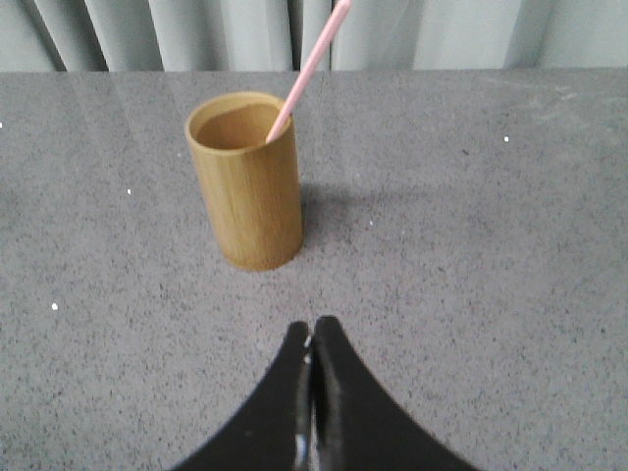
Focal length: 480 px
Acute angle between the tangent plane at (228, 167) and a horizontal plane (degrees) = 89
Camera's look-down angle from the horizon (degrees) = 46
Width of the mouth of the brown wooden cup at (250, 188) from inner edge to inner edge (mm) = 76
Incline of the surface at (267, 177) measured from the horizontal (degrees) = 89
